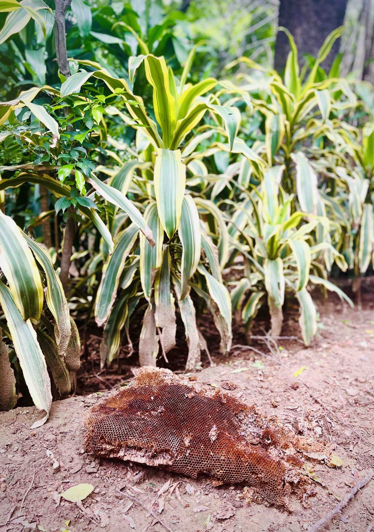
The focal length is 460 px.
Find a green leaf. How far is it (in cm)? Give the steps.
Location: (54, 296)
Edge pixels: (24, 234), (64, 353)
Span in pixels = √((64 - 24)² + (353 - 234)²) = 126 px
Physical span ≈ 25.8 cm
Distance from the camera = focal length × physical span / span in pixels = 460 × 25.8 / 126 = 94.2 cm
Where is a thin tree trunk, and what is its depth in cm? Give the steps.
Location: (67, 249)
Edge pixels: (65, 292), (71, 208)
Span in pixels = √((71 - 65)² + (292 - 208)²) = 84 px
Physical span ≈ 20.6 cm
Distance from the camera = focal length × physical span / span in pixels = 460 × 20.6 / 84 = 112.8 cm
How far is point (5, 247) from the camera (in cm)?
87.0
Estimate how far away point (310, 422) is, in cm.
94.6
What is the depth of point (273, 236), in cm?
132.4
